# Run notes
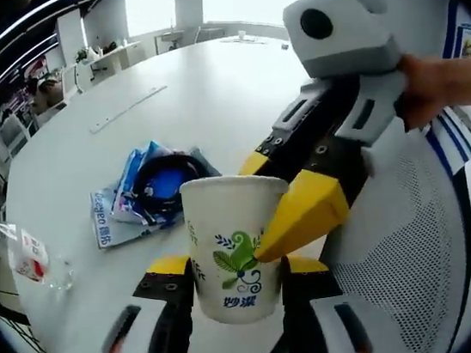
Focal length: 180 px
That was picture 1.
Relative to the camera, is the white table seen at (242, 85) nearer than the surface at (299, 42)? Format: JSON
{"result": false}
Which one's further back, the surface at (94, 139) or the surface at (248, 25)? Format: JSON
{"result": "surface at (248, 25)"}
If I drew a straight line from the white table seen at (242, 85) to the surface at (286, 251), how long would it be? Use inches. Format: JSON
{"result_in": 21.2}
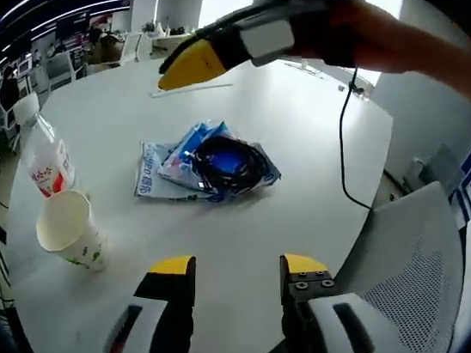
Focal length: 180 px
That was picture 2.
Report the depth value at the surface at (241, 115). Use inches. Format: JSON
{"result_in": 16.8}
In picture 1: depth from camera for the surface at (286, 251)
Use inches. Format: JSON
{"result_in": 3.0}
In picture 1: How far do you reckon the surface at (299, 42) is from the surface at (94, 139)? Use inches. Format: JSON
{"result_in": 19.0}
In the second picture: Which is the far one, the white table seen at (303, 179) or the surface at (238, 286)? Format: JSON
{"result": "white table seen at (303, 179)"}
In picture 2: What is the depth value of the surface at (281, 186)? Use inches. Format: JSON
{"result_in": 11.2}
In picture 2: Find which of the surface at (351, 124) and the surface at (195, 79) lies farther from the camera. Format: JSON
{"result": "surface at (351, 124)"}
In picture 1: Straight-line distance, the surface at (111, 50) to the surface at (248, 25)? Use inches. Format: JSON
{"result_in": 97.8}
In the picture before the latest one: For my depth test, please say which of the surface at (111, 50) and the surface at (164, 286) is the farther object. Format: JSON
{"result": "surface at (111, 50)"}
